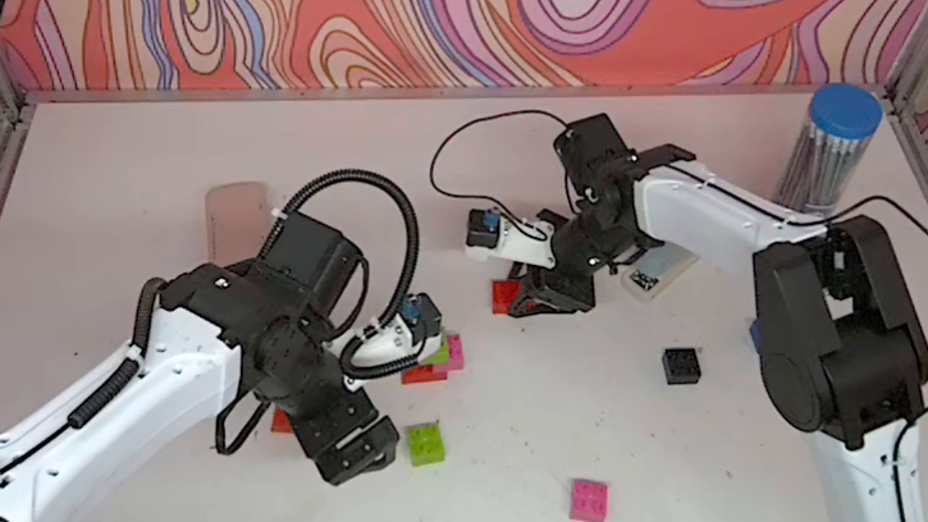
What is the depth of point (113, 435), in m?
0.497
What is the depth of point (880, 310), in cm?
62.1
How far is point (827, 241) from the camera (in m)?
0.646
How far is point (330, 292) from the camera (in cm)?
69.2
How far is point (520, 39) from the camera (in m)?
1.205
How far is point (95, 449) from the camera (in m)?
0.486
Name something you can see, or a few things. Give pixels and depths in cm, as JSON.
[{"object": "magenta lego brick", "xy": [589, 500], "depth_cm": 87.3}]
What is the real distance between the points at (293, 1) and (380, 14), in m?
0.109
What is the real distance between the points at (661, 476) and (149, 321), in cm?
56.7
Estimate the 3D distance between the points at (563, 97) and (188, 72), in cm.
50.0
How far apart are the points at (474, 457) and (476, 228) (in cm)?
22.4
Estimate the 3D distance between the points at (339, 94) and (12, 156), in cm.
42.5
